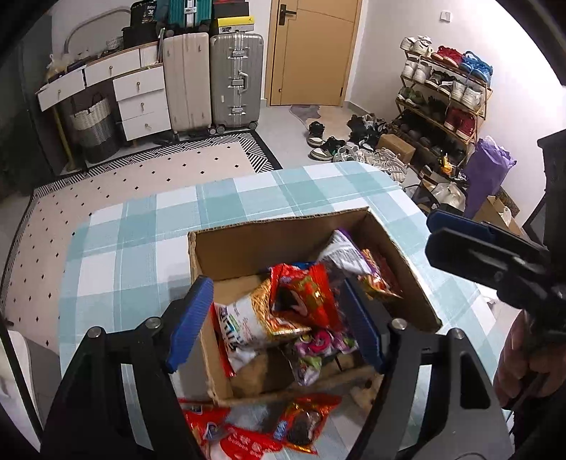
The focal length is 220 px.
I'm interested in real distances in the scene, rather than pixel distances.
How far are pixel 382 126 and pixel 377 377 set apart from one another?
2.284 m

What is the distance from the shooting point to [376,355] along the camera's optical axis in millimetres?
66

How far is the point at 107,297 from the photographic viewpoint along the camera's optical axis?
0.843 feet

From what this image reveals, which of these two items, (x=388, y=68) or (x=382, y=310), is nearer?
(x=382, y=310)

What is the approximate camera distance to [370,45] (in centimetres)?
178.8

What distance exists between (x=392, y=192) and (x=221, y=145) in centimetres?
150.3

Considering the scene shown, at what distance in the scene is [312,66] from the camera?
2.019 m

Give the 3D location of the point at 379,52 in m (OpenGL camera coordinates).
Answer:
(1.141, 2.044, -1.730)

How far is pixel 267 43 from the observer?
1.661 m

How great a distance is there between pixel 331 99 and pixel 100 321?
3043 millimetres

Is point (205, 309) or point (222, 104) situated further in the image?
point (222, 104)

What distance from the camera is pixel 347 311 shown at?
10.2 cm

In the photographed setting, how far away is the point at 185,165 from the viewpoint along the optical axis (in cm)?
142.5

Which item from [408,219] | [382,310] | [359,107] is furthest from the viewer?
[359,107]

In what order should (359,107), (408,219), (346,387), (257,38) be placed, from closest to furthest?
(346,387) → (408,219) → (257,38) → (359,107)

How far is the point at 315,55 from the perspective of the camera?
1.918 metres

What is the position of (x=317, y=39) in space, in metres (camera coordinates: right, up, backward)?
(0.412, 2.140, -1.747)

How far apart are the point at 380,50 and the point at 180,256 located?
2.823 metres

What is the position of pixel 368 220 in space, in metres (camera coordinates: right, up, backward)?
(0.114, 0.012, -0.278)

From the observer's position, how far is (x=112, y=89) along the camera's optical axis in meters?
1.057

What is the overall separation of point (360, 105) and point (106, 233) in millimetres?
2957

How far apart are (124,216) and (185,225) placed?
14.9 cm
